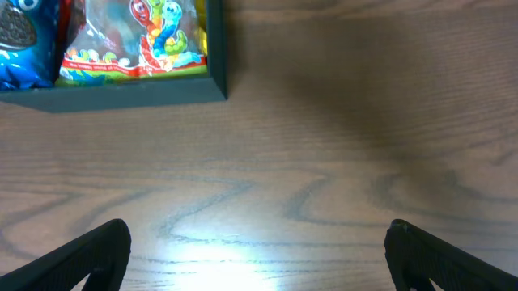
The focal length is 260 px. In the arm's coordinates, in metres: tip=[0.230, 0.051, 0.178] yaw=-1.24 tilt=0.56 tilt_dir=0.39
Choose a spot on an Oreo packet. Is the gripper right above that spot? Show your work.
Oreo packet: pixel (29, 16)
Going straight down, the gripper lands at: (263, 199)
Gap right in the picture ≈ -0.197 m
Gap up in the picture ≈ 0.158 m
Picture right, in the arm's axes = (cos(yaw), sin(yaw)) = (cos(-1.24), sin(-1.24)) = (0.325, -0.946)
Picture up, in the arm's axes = (-sin(yaw), cos(yaw)) = (0.946, 0.325)
Move = gap right * picture right + gap up * picture up = -0.197 * (0.325, -0.946) + 0.158 * (0.946, 0.325) = (0.085, 0.238) m
Goal = tip + move = (0.230, 0.051) + (0.085, 0.238) = (0.315, 0.289) m
Length of the move = sqrt(0.085^2 + 0.238^2) = 0.253 m
Lined up (within 0.02 m)? 0.253 >= 0.02, so no
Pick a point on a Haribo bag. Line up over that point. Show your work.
Haribo bag: pixel (135, 36)
Going straight down, the gripper lands at: (263, 199)
Gap right in the picture ≈ -0.111 m
Gap up in the picture ≈ 0.144 m
Picture right, in the arm's axes = (cos(yaw), sin(yaw)) = (cos(-1.24), sin(-1.24)) = (0.325, -0.946)
Picture up, in the arm's axes = (-sin(yaw), cos(yaw)) = (0.946, 0.325)
Move = gap right * picture right + gap up * picture up = -0.111 * (0.325, -0.946) + 0.144 * (0.946, 0.325) = (0.100, 0.152) m
Goal = tip + move = (0.230, 0.051) + (0.100, 0.152) = (0.330, 0.203) m
Length of the move = sqrt(0.100^2 + 0.152^2) = 0.182 m
Lined up before the move (within 0.02 m)? 0.182 >= 0.02, so no
